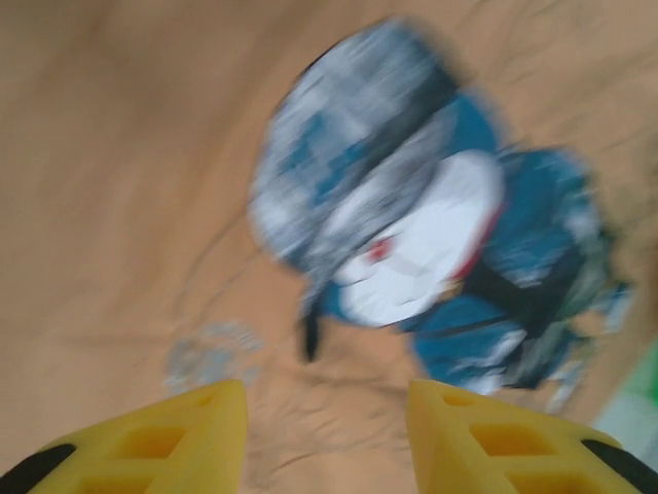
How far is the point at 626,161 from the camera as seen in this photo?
1.013 feet

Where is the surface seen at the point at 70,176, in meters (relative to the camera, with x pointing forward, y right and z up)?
(0.144, -0.091, 0.026)

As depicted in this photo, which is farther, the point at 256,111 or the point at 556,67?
the point at 556,67

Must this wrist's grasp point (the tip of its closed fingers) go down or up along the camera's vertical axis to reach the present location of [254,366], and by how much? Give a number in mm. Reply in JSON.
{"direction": "down", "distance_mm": 26}

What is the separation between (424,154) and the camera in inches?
8.44

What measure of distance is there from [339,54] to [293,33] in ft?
0.075

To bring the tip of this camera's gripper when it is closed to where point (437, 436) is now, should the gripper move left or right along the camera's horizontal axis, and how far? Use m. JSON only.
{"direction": "right", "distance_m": 0.019}

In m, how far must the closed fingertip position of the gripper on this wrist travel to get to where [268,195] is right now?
0.109

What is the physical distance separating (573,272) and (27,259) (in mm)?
356

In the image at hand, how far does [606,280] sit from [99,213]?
1.287 ft

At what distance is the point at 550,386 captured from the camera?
368 millimetres

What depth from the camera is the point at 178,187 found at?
0.162 metres

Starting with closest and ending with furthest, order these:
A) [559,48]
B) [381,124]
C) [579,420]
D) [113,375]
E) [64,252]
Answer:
[64,252]
[113,375]
[381,124]
[559,48]
[579,420]

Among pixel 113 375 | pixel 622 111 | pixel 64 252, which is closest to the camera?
pixel 64 252

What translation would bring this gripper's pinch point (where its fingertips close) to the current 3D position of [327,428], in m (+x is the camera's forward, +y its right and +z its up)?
(0.155, 0.002, -0.076)

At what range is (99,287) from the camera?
160 mm

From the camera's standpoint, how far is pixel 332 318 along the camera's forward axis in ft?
0.726

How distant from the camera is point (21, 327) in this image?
152mm

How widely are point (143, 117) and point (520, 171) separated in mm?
219

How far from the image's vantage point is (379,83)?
0.189m

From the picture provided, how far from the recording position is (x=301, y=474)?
0.251 m

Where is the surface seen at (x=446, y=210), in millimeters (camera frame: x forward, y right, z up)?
(235, 72, 22)

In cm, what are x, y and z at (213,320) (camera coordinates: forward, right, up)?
(18.9, -5.1, -3.4)

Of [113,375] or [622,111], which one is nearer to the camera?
[113,375]

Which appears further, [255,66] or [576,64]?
[576,64]

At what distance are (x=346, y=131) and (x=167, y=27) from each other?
85 millimetres

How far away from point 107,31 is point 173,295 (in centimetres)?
10.3
